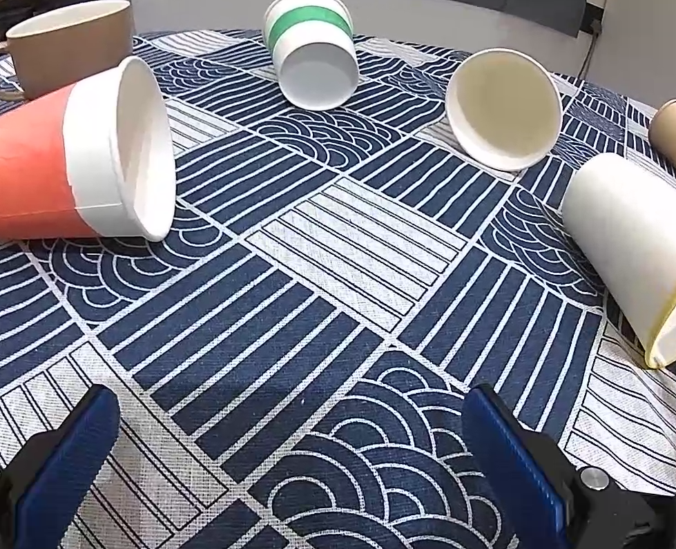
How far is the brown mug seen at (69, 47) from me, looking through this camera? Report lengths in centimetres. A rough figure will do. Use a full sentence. The brown mug seen at (69, 47) lies at roughly 21 cm from the camera.
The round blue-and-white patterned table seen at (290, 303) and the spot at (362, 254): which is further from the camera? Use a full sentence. Of the round blue-and-white patterned table seen at (290, 303) and the spot at (362, 254), the more distant from the viewpoint is the spot at (362, 254).
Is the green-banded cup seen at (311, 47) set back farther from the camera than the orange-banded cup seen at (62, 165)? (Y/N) Y.
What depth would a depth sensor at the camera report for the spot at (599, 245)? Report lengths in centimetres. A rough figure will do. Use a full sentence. The distance from the camera to the spot at (599, 245) is 17 cm.
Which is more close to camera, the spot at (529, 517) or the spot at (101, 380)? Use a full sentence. Out of the spot at (529, 517) and the spot at (101, 380), closest to the camera is the spot at (529, 517).
